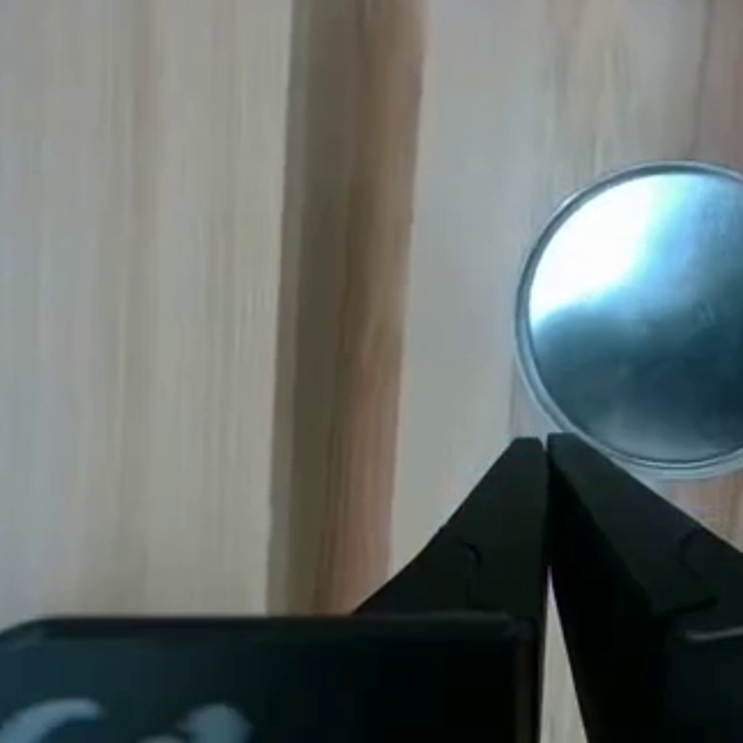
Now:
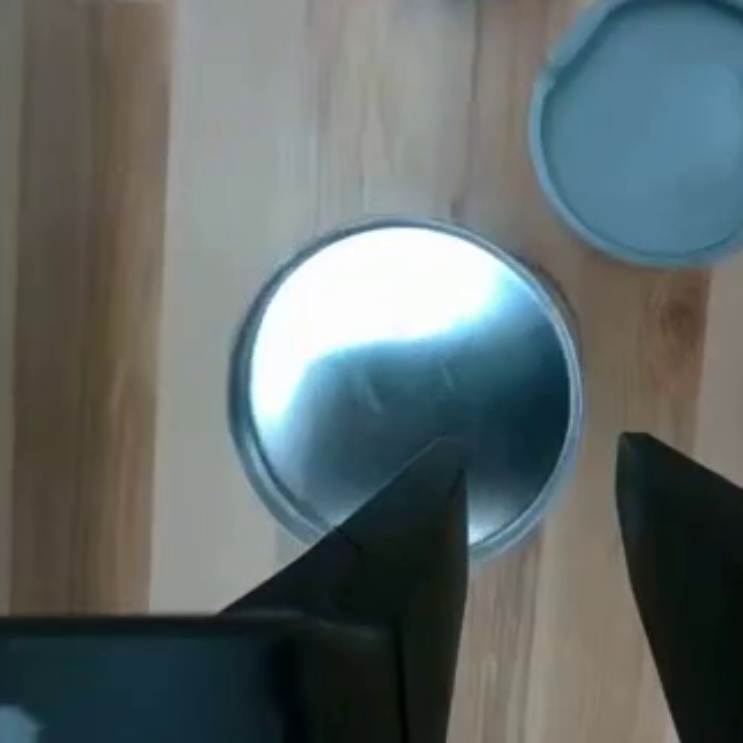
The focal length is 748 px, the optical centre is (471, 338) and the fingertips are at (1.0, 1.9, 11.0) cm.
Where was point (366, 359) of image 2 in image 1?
[632, 294]
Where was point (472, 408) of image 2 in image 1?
[728, 339]
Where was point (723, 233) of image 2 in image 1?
out of view
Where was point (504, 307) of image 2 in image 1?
out of view
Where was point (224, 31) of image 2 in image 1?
[471, 7]
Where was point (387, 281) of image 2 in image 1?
[655, 224]
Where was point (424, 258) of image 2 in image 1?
[691, 201]
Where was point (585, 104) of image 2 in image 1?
out of view
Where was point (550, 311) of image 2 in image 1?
out of view
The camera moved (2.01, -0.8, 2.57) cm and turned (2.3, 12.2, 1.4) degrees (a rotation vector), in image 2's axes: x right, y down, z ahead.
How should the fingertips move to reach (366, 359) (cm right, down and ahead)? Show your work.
In image 1: (632, 294)
Lens distortion: small
With the camera's turn undone = (632, 294) rotated by (-2.3, -12.2, -1.4) degrees = (469, 323)
Shift in x = 469 − 366 = 103 px
Pixels from centre = 469 − 471 = -2 px
Depth = (focal length × move right − pixels from centre × move ahead) / shift = (748 × 2.01 − (-2) × 2.57) / 103 = (1503.48 − (-5.14)) / 103 = 1508.62 / 103 = 14.6 cm
Right of the camera = (x − centre x) × depth / focal length = (366 − 471) × 14.6 / 748 = -2.0 cm
Down from the camera = (y − centre y) × depth / focal length = (359 − 338) × 14.6 / 748 = 0.4 cm
Offset = (right, down, depth) − fingertips = (-2.0, 0.4, 14.6) − (1.0, 1.9, 11.0) = (-3.0, -1.5, 3.6) cm
If I closed now, would that point be between the fingertips? no
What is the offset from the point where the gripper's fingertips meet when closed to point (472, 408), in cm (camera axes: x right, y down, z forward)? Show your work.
In image 1: (728, 339)
Lens distortion: small
With the camera's turn undone = (728, 339) rotated by (-2.3, -12.2, -1.4) degrees = (560, 364)
Shift in x = 560 − 472 = 88 px
Pixels from centre = 560 − 471 = 89 px
Depth = (focal length × move right − pixels from centre × move ahead) / shift = (748 × 2.01 − 89 × 2.57) / 88 = (1503.48 − 228.73) / 88 = 1274.75 / 88 = 14.5 cm
Right of the camera = (x − centre x) × depth / focal length = (472 − 471) × 14.5 / 748 = 0.0 cm
Down from the camera = (y − centre y) × depth / focal length = (408 − 338) × 14.5 / 748 = 1.4 cm
Offset = (right, down, depth) − fingertips = (0.0, 1.4, 14.5) − (1.0, 1.9, 11.0) = (-1.0, -0.5, 3.5) cm
If I closed now, would that point be between the fingertips? no
